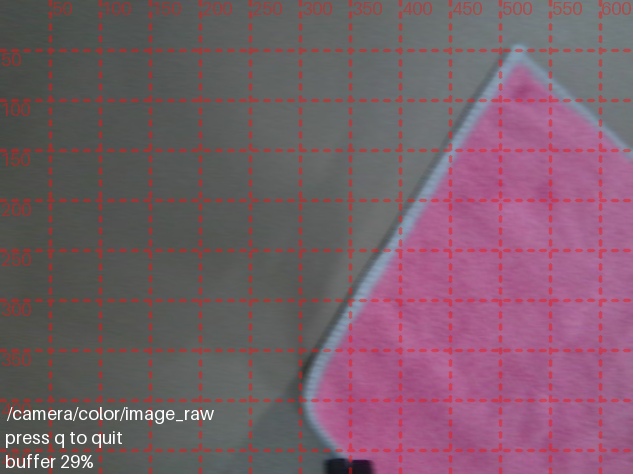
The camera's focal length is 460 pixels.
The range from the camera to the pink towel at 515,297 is 229 mm.
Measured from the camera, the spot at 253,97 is 201 mm away.
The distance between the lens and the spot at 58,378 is 188 mm.
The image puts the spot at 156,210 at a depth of 194 mm.
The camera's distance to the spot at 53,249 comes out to 186 mm.
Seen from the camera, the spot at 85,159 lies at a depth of 187 mm.
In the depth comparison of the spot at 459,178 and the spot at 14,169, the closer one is the spot at 14,169.
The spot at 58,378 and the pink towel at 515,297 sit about 211 mm from each other.
